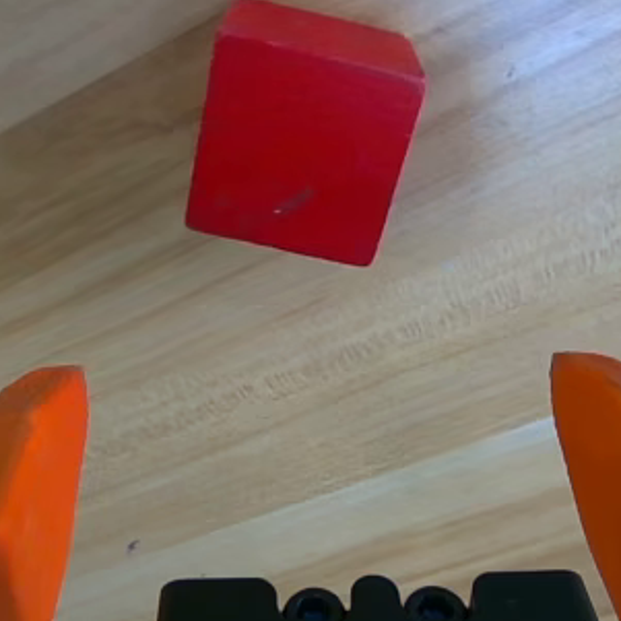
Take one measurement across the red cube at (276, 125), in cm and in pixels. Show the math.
Real size ≈ 3.9 cm
Endpoints: (203, 109), (404, 154)
Size in the image = √((404 - 203)² + (154 - 109)²) = 206 px
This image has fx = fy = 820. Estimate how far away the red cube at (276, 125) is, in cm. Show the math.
Distance = focal length × real size / size in the image = 820 × 3.9 / 206 = 15.5 cm
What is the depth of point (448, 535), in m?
0.261
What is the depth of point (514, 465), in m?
0.245
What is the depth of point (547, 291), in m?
0.213
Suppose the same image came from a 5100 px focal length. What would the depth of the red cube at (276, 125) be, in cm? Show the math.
Distance = focal length × real size / size in the image = 5100 × 3.9 / 206 = 96.6 cm
